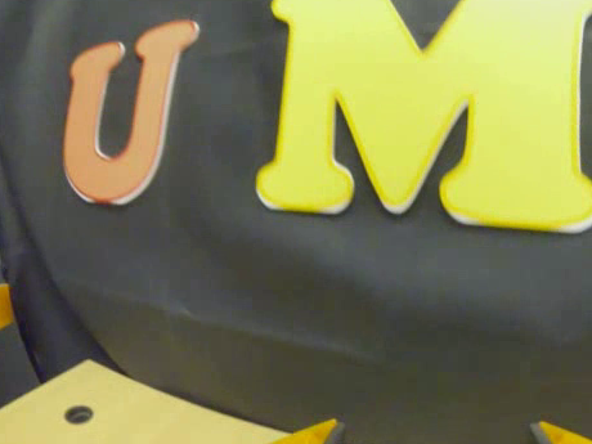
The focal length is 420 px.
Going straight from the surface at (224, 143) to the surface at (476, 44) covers 29.8 cm.
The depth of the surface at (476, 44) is 32.9 cm.
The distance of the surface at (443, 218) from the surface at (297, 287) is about 17.9 cm.
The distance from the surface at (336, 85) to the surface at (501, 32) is 17.2 cm.
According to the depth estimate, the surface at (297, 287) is 44.6 cm from the camera.
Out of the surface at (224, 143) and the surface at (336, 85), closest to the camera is the surface at (336, 85).
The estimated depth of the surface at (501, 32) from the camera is 31.7 cm.
